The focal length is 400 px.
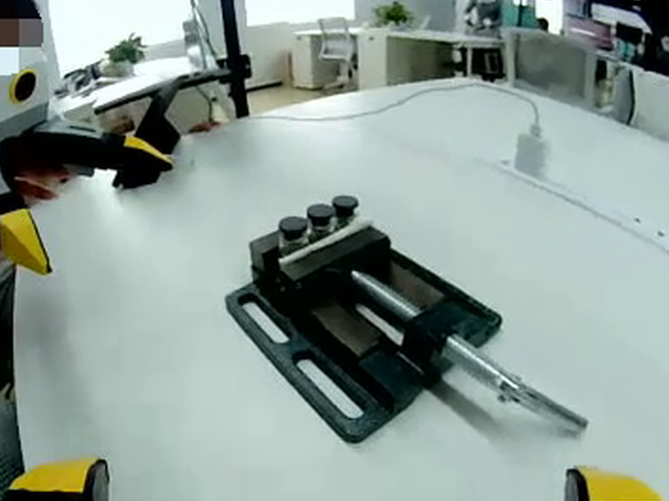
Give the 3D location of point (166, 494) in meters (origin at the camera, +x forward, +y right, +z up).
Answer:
(0.166, -0.087, -0.125)

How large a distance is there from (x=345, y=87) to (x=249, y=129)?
3.764m

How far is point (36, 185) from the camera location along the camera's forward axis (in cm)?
28.1

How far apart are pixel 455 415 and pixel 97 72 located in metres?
3.818

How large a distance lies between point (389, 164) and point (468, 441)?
1.253 ft

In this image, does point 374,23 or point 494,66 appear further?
point 374,23

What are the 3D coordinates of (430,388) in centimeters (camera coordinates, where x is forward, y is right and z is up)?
(22.0, 5.7, -8.0)

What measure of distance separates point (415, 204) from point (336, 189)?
9.3 cm

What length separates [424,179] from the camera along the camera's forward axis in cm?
46.3

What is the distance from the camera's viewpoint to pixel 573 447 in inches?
6.85

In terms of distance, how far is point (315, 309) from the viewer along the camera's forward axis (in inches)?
9.62

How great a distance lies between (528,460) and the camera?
173mm

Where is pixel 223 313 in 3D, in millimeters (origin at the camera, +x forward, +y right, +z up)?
(283, -82, -46)

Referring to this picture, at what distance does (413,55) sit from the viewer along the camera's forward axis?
134.43 inches

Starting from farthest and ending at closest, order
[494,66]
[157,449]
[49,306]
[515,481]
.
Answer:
1. [494,66]
2. [49,306]
3. [157,449]
4. [515,481]

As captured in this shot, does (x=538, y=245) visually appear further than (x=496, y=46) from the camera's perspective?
No

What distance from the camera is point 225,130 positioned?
2.280 ft

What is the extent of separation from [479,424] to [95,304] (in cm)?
30.9

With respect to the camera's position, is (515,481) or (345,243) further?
(345,243)

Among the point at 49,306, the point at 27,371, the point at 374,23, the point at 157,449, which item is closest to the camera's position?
the point at 157,449

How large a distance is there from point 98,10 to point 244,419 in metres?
4.373

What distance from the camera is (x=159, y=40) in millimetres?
3468

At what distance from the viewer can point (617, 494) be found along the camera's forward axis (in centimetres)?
5.8
